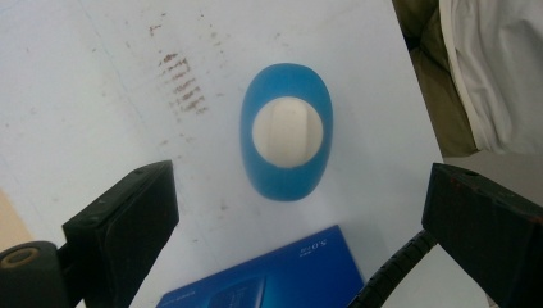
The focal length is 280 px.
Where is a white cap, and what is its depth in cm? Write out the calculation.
Position in the image: (288, 132)
Endpoints: (262, 107), (311, 156)
Size in the image = √((311 - 262)² + (156 - 107)²) = 69 px
Real size ≈ 3.2 cm
Distance from the camera = focal length × real size / size in the image = 280 × 3.2 / 69 = 13.0 cm
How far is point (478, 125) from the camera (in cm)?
38.6
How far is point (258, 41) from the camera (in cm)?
30.5
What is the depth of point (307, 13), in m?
0.301
